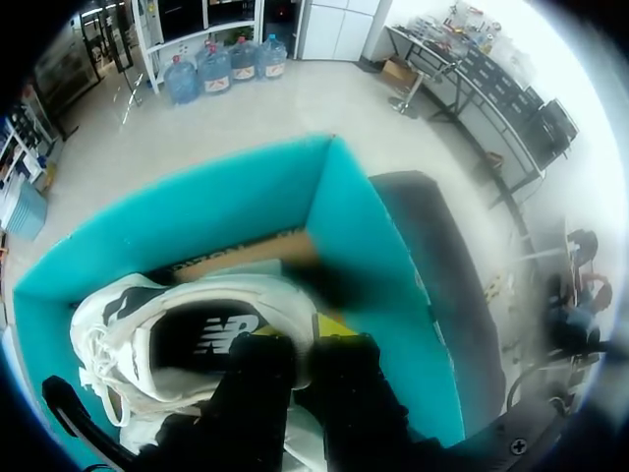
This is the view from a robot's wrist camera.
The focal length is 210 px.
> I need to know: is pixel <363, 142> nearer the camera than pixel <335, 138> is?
No
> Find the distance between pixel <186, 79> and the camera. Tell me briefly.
Somewhere near 1.10 m.
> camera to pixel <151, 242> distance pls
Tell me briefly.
0.14 m, roughly.
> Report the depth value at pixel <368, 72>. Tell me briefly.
Roughly 1.90 m from the viewpoint.
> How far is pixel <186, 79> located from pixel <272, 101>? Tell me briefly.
Approximately 0.80 m.
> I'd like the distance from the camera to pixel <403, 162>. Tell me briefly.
1.39 m, roughly.
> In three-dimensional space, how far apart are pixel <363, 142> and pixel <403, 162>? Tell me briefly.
About 0.35 m, straight-line.
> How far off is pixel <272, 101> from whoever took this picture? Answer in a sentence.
I'd estimate 1.43 m.
